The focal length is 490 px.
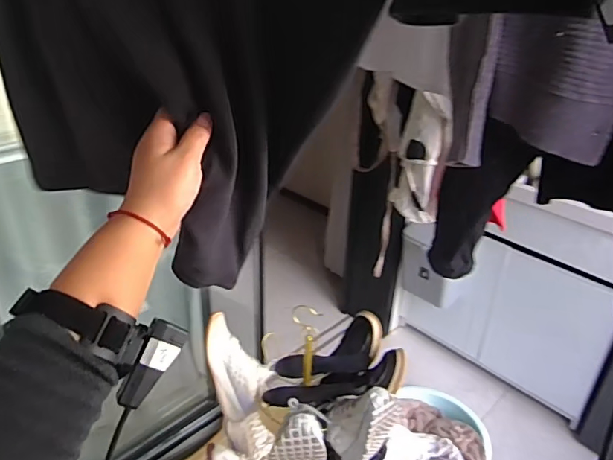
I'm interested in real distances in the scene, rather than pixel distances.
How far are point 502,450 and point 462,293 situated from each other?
0.66 metres

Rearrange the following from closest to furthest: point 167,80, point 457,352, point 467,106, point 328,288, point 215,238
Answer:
point 167,80 < point 215,238 < point 467,106 < point 457,352 < point 328,288

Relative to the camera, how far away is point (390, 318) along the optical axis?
2.28 metres

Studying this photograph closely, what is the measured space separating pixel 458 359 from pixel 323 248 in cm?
93.0

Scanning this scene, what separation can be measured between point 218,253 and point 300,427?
0.51 meters

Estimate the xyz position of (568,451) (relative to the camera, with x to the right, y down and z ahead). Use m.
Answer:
(0.992, 0.837, 1.865)

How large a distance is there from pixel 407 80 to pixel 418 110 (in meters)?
0.07

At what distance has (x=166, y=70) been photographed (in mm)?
387

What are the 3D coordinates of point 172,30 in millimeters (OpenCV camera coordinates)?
(-100, -148, 367)

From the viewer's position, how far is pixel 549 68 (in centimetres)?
71.1

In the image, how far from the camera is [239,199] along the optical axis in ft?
1.58

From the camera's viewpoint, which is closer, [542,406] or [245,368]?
[245,368]

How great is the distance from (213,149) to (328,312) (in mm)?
2244

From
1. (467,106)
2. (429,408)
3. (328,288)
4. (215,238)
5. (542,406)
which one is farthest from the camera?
(328,288)

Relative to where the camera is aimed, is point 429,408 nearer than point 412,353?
Yes

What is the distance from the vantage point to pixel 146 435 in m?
1.78

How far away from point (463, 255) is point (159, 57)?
0.82 metres

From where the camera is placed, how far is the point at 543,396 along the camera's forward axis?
6.291 feet

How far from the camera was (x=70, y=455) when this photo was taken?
0.32 meters

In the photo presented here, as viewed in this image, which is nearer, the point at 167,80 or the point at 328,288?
the point at 167,80

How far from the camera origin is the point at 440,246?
1055 millimetres

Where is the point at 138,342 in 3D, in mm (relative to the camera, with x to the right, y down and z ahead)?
(-129, 86, 378)

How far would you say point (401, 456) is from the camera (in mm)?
1348
